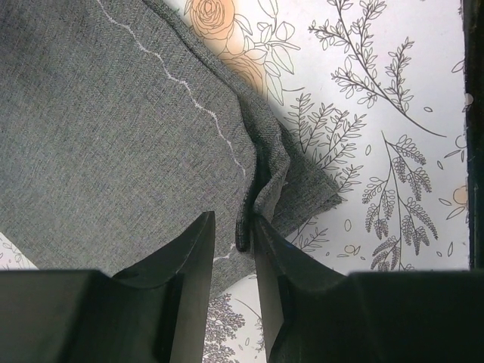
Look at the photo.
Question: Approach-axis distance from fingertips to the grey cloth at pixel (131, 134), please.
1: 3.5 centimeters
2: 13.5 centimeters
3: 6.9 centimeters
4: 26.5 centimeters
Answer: 3

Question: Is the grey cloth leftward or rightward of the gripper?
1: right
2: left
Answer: 2

